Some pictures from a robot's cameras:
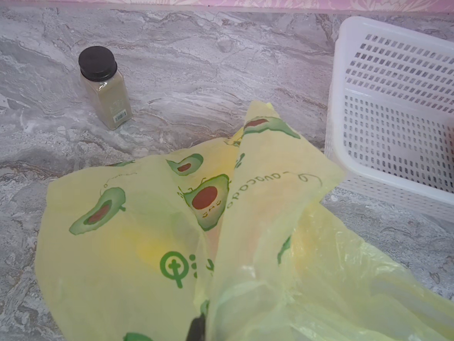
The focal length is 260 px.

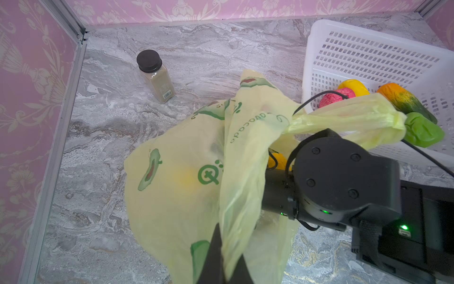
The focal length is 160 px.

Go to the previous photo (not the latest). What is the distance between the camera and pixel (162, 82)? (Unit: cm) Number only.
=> 45
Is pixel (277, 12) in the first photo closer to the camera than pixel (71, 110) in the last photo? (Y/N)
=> N.
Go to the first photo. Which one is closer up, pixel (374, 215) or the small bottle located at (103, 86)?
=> small bottle located at (103, 86)
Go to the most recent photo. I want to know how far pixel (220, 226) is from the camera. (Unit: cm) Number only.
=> 8
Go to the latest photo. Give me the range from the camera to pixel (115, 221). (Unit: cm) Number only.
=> 30
